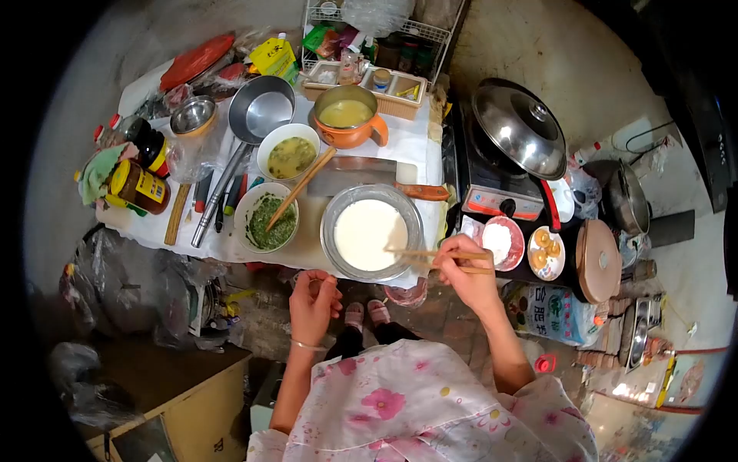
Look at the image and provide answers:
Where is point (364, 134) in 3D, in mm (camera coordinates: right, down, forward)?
(-44, -235, 478)

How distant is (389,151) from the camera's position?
20.77 inches

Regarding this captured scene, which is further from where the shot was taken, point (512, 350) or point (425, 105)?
point (425, 105)

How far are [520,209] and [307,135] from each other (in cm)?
60.5

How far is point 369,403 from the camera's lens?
0.866 ft

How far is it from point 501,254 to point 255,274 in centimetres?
122.3

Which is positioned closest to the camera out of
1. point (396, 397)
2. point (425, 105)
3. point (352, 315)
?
point (396, 397)

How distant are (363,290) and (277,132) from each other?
980mm

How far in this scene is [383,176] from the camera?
1.674 ft

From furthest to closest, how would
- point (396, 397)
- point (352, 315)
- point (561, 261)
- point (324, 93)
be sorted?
point (352, 315) > point (561, 261) > point (324, 93) > point (396, 397)

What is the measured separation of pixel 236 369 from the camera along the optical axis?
962mm

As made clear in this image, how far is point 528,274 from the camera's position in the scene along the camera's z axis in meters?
0.646

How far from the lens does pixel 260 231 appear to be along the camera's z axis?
43.1cm

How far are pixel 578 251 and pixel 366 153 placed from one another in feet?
2.459

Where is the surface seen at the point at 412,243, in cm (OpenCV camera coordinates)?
(5.2, 0.4, 44.8)

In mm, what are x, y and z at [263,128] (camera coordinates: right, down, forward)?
(-306, -288, 491)

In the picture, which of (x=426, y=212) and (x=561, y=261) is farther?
(x=561, y=261)

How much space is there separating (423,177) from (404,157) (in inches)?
2.53

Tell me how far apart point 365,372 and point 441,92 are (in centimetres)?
74.9

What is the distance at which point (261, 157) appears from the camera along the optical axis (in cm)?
42.7

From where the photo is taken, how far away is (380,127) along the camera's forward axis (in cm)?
46.0

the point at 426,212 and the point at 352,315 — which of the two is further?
the point at 352,315

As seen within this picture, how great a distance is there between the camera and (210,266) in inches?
33.51
